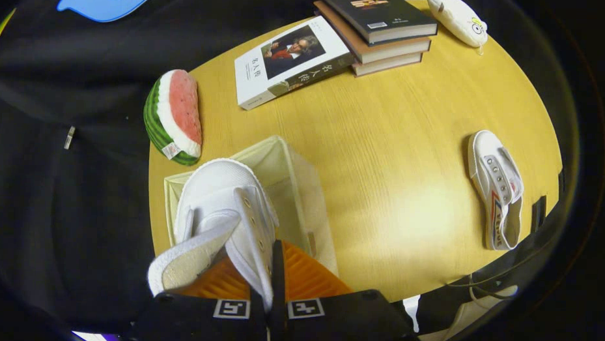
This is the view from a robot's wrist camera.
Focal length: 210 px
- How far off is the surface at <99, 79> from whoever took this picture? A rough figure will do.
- 435 mm.
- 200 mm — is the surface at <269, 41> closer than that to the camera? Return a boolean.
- False
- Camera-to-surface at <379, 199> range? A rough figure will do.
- 352 mm.
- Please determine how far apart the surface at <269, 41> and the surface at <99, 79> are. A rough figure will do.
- 658 mm.
